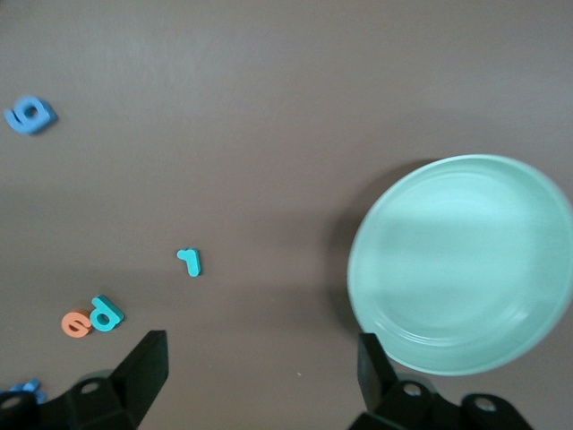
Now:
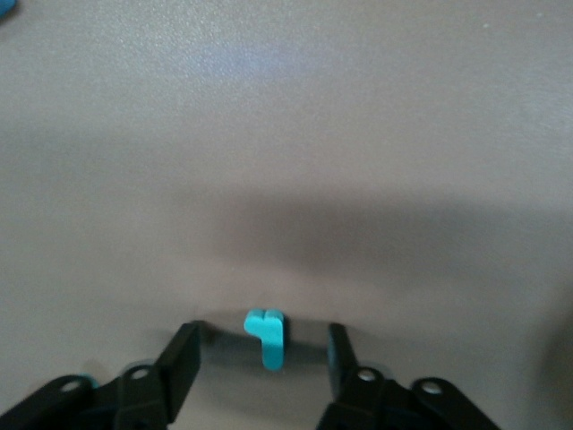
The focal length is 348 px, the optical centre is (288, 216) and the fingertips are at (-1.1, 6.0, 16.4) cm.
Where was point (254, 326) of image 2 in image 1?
[182, 254]
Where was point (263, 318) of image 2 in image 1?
[186, 250]
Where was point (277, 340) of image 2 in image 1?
[194, 260]
